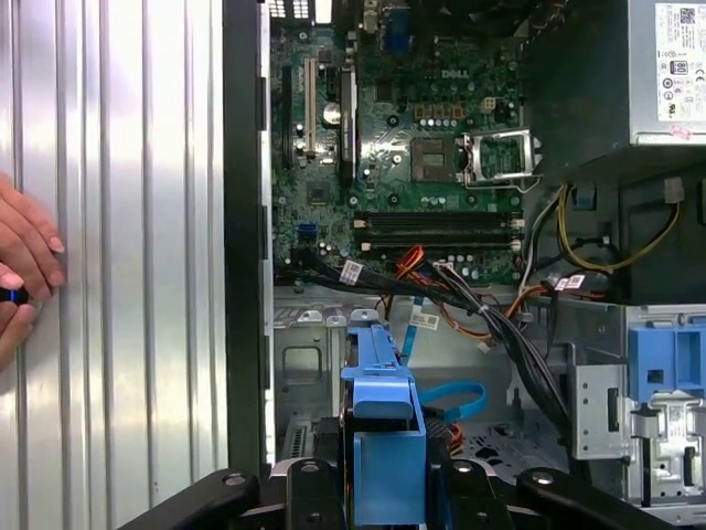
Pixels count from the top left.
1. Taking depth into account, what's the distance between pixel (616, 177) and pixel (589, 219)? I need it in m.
The straight-line distance between pixel (616, 177) and pixel (589, 219) is 0.058 m.
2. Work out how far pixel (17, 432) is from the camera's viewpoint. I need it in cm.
From the viewpoint of this photo, pixel (17, 432) is 41.0 cm away.
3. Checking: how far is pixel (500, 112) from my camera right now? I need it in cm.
Pixel (500, 112) appears at a camera distance of 41.9 cm.
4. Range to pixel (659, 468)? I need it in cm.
From the viewpoint of this photo, pixel (659, 468) is 28.2 cm away.
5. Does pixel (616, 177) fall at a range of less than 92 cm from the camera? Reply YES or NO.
YES
